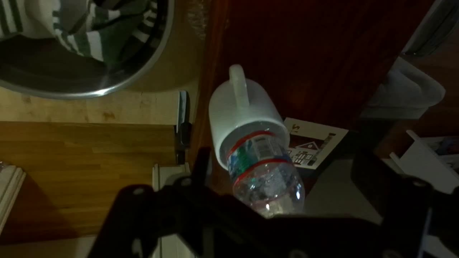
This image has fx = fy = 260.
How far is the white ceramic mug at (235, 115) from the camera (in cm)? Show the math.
Actual size ≈ 7.4 cm
Endpoints: (210, 124), (272, 102)
Apparent size = √((272 - 210)² + (124 - 102)²) = 66 px
Distance from the camera = focal length × actual size / apparent size = 260 × 7.4 / 66 = 29.2 cm
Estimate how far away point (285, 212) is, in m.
0.215
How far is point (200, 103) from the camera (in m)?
0.372
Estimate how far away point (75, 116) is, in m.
0.502
